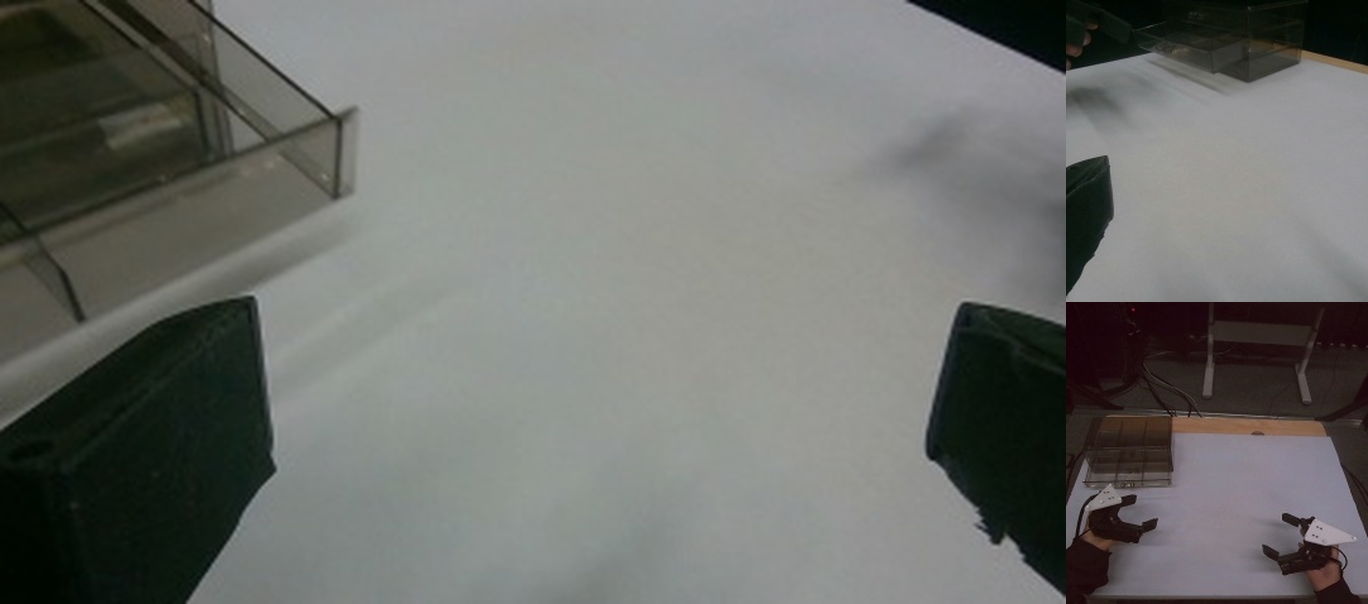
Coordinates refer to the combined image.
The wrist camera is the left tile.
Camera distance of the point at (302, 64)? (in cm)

30.4 centimeters.

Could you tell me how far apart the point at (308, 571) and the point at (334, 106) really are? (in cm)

19.6 centimeters.

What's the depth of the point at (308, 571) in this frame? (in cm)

16.1 centimeters.

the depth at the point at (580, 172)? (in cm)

29.0 centimeters.

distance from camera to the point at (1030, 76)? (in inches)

18.5 inches.

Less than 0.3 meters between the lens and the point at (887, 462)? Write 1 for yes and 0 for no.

1

